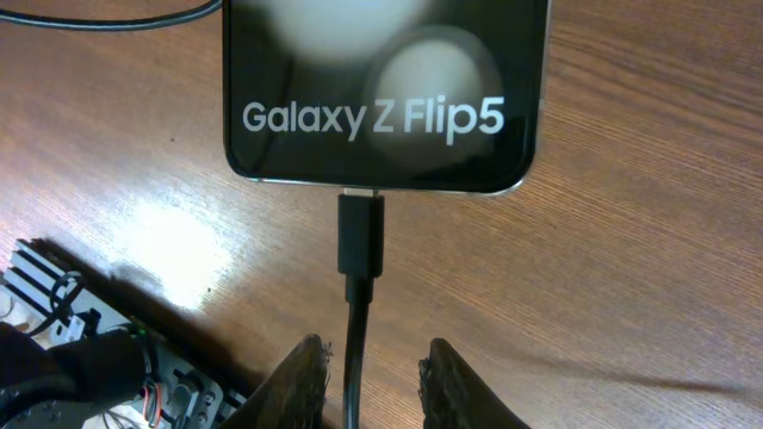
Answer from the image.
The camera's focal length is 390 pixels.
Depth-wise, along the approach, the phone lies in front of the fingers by 0.5 in.
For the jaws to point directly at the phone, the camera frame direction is up.
